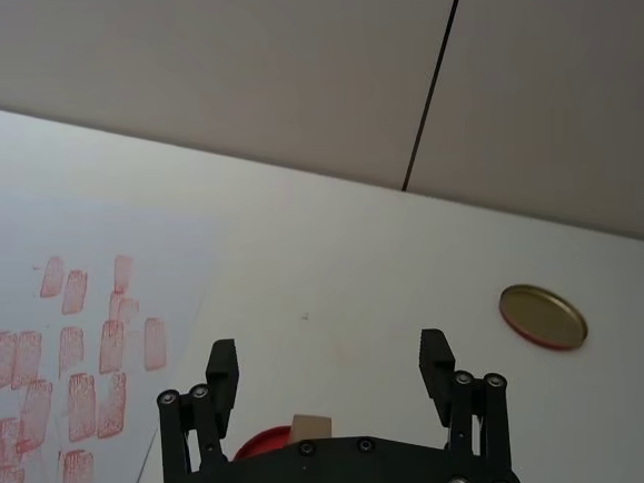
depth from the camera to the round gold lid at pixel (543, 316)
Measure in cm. 35 centimetres
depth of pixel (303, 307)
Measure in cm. 32 centimetres
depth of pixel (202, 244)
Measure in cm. 36 centimetres
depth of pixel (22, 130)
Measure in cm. 46 centimetres
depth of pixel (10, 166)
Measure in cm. 41 centimetres
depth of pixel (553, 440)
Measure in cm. 27 centimetres
